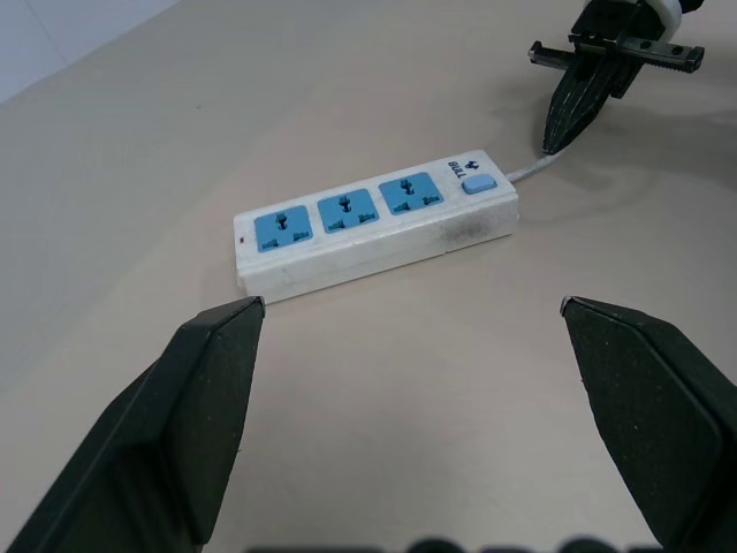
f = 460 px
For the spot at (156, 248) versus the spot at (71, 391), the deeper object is the spot at (156, 248).
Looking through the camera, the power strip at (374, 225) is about 273 mm away.
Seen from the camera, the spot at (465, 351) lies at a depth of 244 mm.
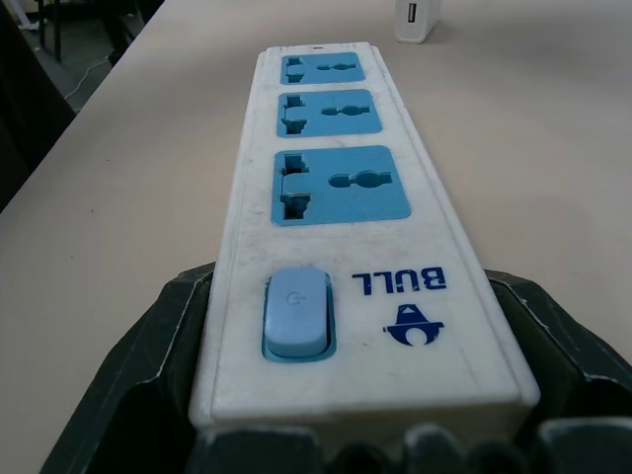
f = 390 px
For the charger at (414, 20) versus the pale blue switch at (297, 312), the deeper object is the charger.
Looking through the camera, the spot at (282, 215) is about 91 mm away.
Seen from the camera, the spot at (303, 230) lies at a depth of 86 mm.
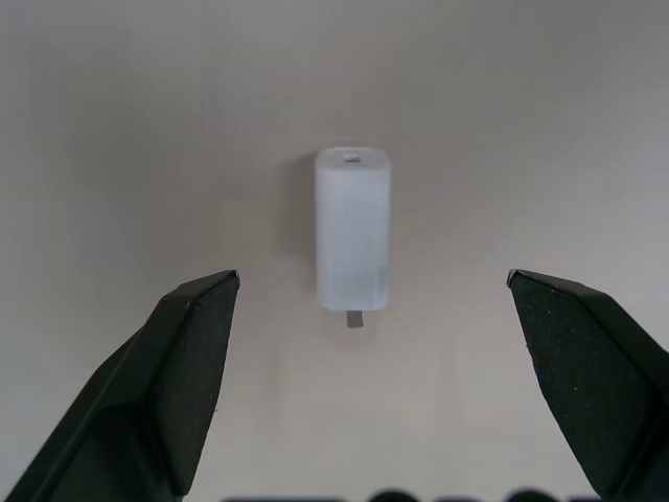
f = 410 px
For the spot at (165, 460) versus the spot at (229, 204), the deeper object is the spot at (229, 204).
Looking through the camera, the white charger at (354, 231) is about 126 mm away.
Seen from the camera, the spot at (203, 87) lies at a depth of 141 mm.
